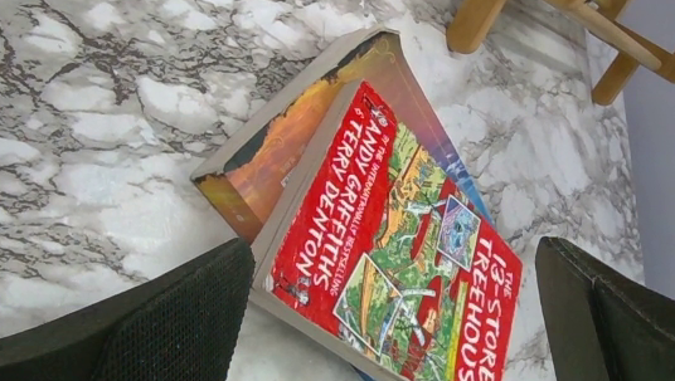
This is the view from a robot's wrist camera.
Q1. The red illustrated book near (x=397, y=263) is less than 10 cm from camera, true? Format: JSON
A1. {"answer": false}

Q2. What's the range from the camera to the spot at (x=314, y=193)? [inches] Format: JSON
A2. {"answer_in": 10.3}

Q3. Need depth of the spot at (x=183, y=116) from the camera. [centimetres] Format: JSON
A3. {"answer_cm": 27.3}

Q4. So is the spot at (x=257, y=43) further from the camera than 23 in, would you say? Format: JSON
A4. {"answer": false}

